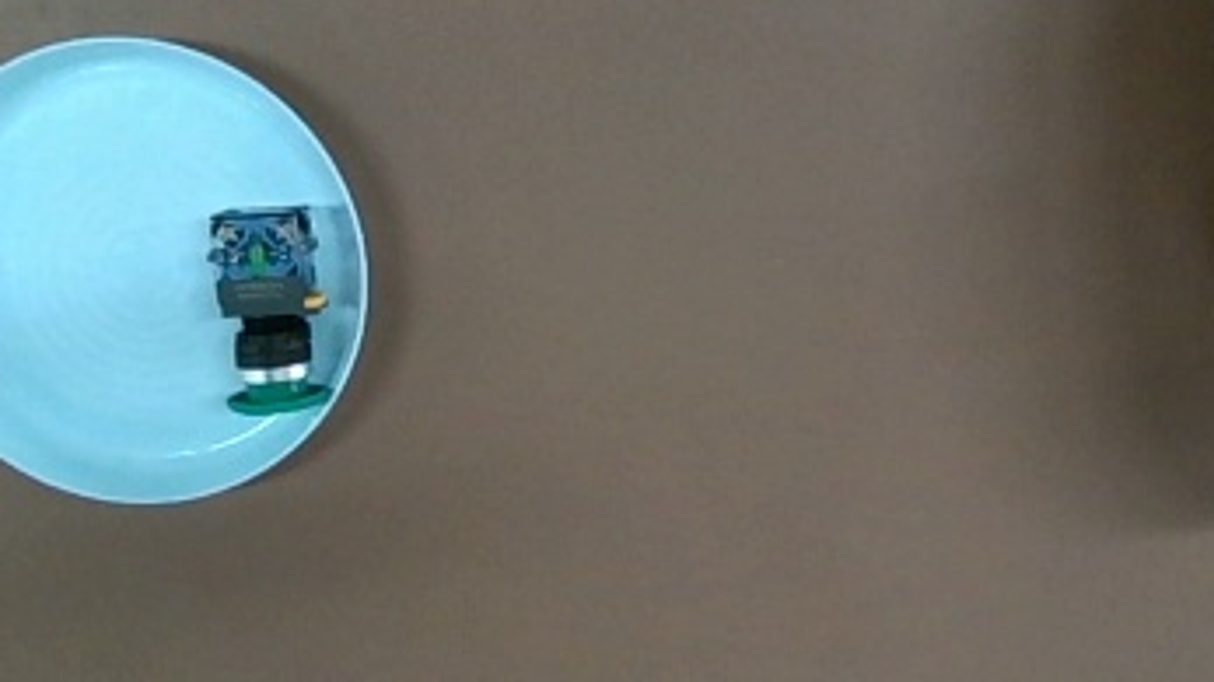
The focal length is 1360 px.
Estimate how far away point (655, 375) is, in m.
0.55
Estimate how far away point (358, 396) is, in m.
0.55
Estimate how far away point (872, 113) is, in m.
0.53
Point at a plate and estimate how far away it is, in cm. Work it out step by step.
Position in the image: (68, 330)
Opposite edges: (129, 40), (129, 501)
Span in the image = 501 - 40 = 461 px
True span ~ 18.3 cm
Depth = focal length * true span / span in the image = 1360 * 18.3 / 461 = 54.0 cm
